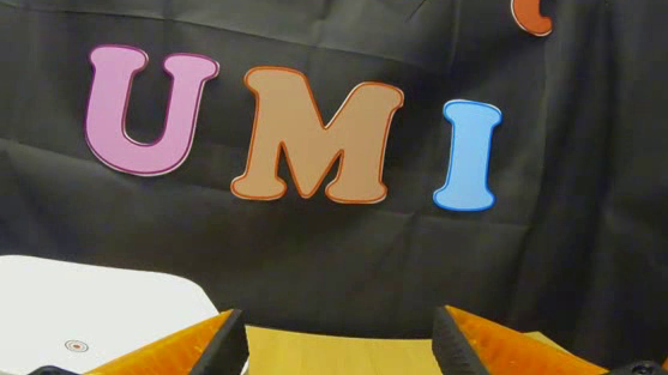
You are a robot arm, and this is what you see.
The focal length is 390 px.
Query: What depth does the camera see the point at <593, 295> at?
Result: 72.1 cm.
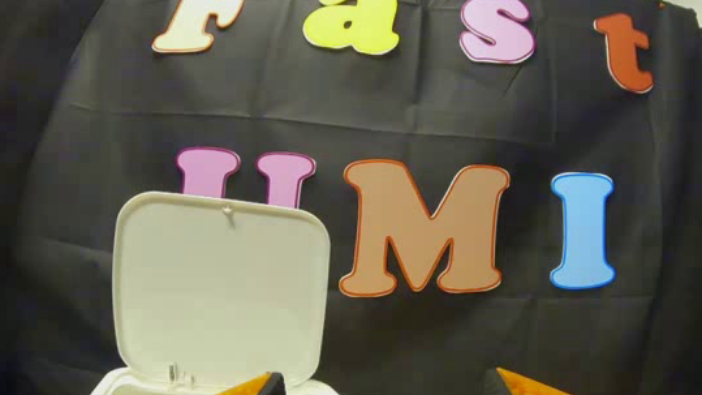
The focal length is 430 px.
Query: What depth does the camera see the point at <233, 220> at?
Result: 32.1 cm.
